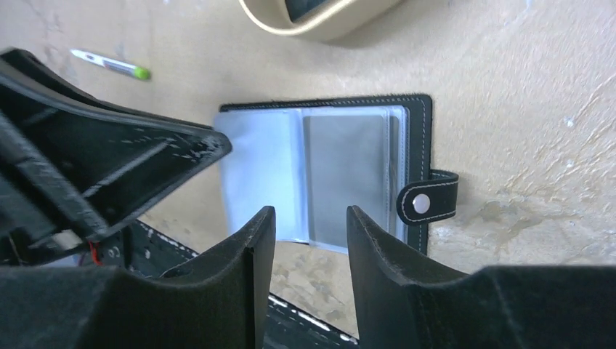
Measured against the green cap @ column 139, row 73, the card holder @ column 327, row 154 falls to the right in the image.
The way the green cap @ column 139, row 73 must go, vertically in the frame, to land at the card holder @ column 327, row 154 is down.
